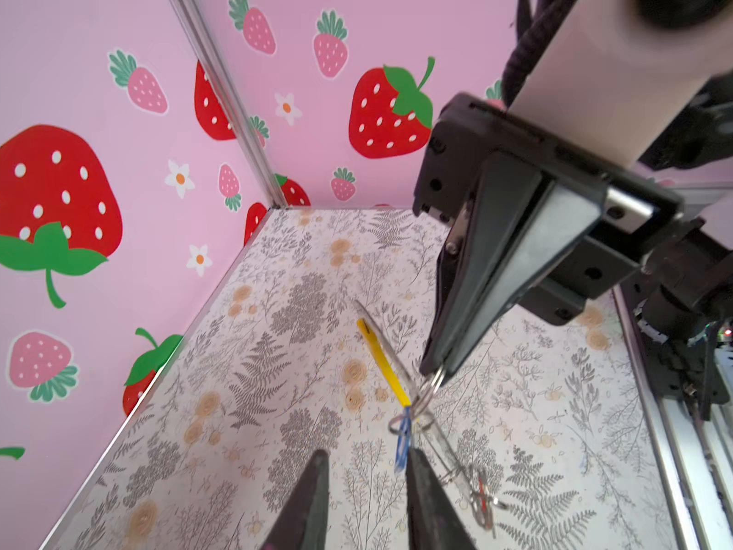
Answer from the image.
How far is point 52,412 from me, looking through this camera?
about 42.3 cm

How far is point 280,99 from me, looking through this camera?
about 67.4 cm

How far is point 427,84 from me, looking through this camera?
about 57.7 cm

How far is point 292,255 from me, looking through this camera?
about 67.9 cm

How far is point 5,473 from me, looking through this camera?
about 38.0 cm

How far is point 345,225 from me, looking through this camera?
about 71.0 cm

